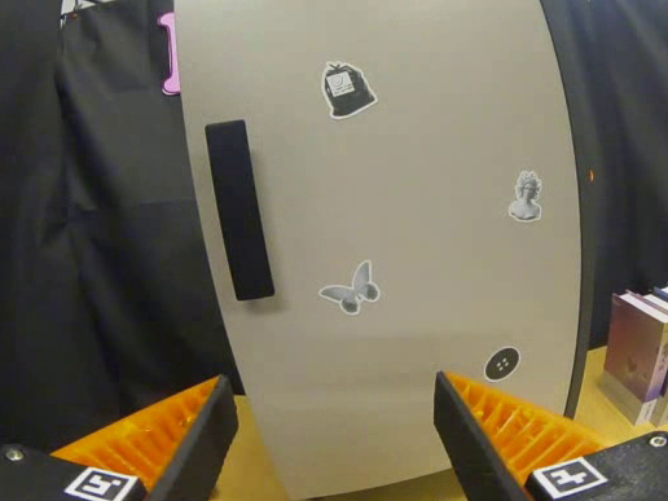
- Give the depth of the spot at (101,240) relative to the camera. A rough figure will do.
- 0.97 metres
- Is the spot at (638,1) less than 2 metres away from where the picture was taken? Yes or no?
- yes
